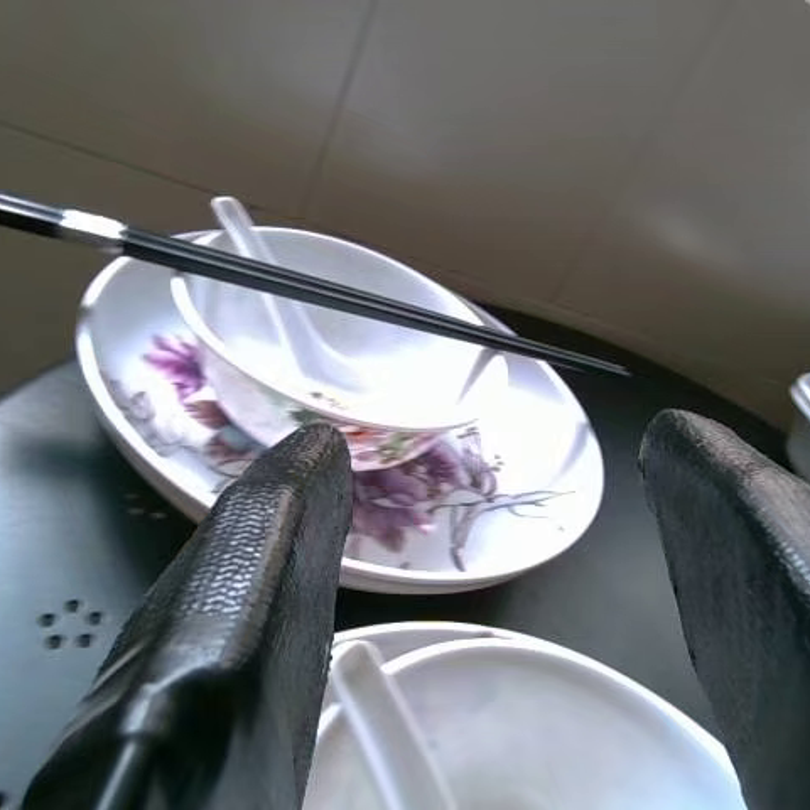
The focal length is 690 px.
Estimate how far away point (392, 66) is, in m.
0.398
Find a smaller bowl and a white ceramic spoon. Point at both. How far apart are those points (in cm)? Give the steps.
Smaller bowl: pixel (431, 387), depth ~ 30.4 cm
White ceramic spoon: pixel (404, 772), depth ~ 15.0 cm
Difference across the image ~ 8.7 cm
Depth difference = 30.4 - 15.0 = 15.4 cm
Straight-line distance = sqrt(difference across the image**2 + depth difference**2) = sqrt(8.7**2 + 15.4**2) = 17.7 cm
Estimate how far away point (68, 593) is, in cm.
20.2
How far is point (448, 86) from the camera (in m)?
0.409
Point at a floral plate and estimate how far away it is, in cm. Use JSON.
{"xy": [458, 518], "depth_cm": 27.6}
